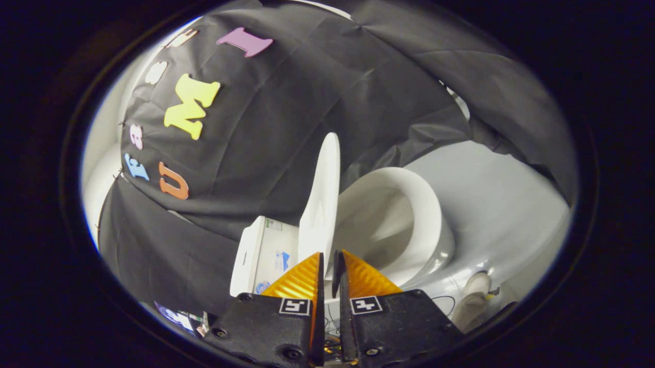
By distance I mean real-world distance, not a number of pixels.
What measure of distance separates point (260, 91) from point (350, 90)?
450 mm

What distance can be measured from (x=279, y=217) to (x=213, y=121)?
96.0 cm

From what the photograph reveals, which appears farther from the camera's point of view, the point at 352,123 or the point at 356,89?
the point at 352,123

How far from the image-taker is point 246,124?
0.76m

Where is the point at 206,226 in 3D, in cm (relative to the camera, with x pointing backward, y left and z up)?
(-112.7, 107.1, -41.9)

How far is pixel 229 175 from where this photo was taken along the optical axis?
3.147 ft

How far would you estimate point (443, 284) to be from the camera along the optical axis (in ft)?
1.13

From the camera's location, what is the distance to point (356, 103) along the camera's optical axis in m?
0.76

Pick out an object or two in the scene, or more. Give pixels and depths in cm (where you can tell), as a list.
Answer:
- pale floor (502, 204)
- white toilet lid (322, 199)
- tank (261, 253): 47.7 cm
- open bowl (393, 220)
- seat ring (435, 214)

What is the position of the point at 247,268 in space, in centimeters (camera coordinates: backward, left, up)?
(-41.9, 25.8, -30.8)

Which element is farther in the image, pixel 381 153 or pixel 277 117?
pixel 381 153

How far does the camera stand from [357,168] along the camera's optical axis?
1052 mm

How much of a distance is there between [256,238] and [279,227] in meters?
0.12

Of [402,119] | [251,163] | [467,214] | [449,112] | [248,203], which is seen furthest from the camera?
[248,203]

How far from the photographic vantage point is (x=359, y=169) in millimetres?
1052

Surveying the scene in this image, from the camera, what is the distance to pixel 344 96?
738 mm

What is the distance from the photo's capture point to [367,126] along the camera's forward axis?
0.85 m

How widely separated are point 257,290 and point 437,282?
0.58 metres
